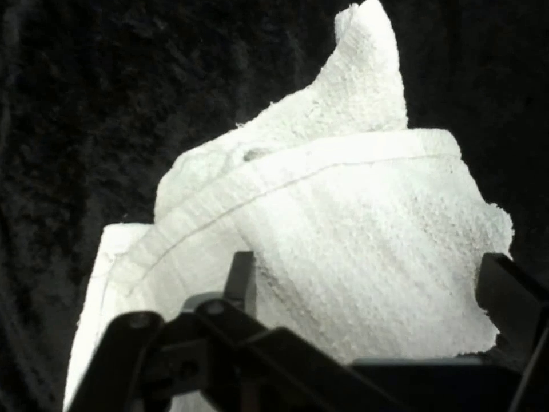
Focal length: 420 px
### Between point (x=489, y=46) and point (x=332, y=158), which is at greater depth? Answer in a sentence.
In terms of distance to the camera, between point (x=489, y=46) and point (x=332, y=158) the larger belongs to point (x=489, y=46).

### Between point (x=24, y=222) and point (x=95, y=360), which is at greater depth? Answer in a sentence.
In terms of distance to the camera, between point (x=24, y=222) and point (x=95, y=360) the larger belongs to point (x=24, y=222).

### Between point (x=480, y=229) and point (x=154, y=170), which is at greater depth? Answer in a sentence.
In terms of distance to the camera, between point (x=480, y=229) and point (x=154, y=170) the larger belongs to point (x=154, y=170).

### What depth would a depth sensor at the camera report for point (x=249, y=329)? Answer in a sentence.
In camera coordinates, point (x=249, y=329) has a depth of 10.2 centimeters.

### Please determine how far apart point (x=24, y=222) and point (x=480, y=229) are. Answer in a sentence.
Point (x=480, y=229) lies at a distance from point (x=24, y=222) of about 20.6 centimeters.

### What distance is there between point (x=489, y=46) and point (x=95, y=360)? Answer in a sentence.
The direct distance between point (x=489, y=46) and point (x=95, y=360) works out to 22.3 centimeters.

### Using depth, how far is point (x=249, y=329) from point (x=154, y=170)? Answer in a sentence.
The 3D distance between point (x=249, y=329) and point (x=154, y=170) comes to 12.9 centimeters.

